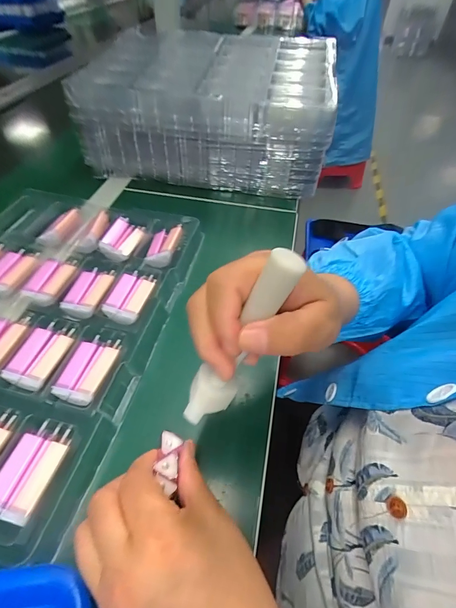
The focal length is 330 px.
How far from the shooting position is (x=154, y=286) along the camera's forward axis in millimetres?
389

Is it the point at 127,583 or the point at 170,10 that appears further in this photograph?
the point at 170,10

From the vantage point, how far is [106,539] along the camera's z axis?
0.179m

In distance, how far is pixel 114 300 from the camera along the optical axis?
1.224 ft

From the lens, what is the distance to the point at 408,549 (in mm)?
197

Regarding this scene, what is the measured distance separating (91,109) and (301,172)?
343mm

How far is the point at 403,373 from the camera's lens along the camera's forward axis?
25.1 cm

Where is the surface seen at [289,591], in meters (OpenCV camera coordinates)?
(0.060, 0.280, 0.318)

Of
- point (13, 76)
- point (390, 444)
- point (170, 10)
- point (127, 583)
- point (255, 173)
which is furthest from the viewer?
point (13, 76)

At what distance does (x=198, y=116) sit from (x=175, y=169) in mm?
100

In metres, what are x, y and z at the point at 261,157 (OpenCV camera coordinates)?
(0.053, -0.233, 0.519)

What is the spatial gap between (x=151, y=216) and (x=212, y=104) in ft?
0.596

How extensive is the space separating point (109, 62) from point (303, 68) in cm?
33.6

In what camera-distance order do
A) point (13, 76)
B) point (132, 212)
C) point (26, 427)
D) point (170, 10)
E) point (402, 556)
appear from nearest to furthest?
point (402, 556) → point (26, 427) → point (132, 212) → point (170, 10) → point (13, 76)

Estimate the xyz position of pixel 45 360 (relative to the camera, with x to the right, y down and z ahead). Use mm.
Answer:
(-180, 56, 322)

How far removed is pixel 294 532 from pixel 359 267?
0.894 feet

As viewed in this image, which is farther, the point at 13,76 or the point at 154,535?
the point at 13,76

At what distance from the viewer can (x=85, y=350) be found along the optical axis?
330 mm

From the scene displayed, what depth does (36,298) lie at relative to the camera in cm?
37.4

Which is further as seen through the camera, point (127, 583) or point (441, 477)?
point (441, 477)

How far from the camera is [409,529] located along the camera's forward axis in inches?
7.93

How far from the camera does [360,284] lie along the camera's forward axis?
0.271 m

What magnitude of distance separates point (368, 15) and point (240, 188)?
1.572 m
